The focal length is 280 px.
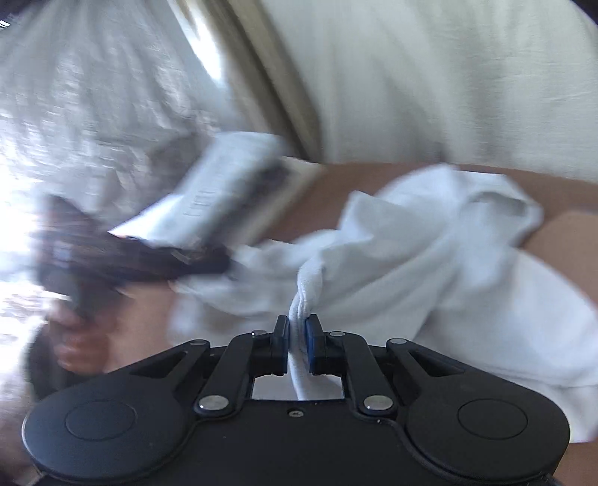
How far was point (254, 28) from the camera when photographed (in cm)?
70.1

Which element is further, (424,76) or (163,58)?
(163,58)

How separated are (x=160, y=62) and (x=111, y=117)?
283 millimetres

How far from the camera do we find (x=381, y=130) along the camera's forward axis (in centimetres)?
62.6

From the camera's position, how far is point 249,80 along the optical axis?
0.84 m

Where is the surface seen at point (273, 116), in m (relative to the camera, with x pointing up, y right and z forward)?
(0.473, -0.075, 0.888)

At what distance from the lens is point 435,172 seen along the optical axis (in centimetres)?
31.5

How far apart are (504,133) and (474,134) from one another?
0.07 metres

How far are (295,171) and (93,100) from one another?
33.35 inches

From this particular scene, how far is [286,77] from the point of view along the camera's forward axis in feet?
2.55

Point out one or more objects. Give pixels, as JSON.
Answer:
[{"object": "white garment", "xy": [429, 254]}]

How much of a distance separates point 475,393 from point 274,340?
71mm

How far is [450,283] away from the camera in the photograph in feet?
0.59

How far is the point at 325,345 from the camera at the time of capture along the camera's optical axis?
9.6 cm

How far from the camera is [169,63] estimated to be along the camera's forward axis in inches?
30.74

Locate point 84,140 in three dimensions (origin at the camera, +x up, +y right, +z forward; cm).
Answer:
(39.2, -75.5, 70.1)

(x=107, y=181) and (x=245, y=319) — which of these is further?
(x=107, y=181)

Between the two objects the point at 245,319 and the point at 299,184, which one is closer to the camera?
the point at 245,319
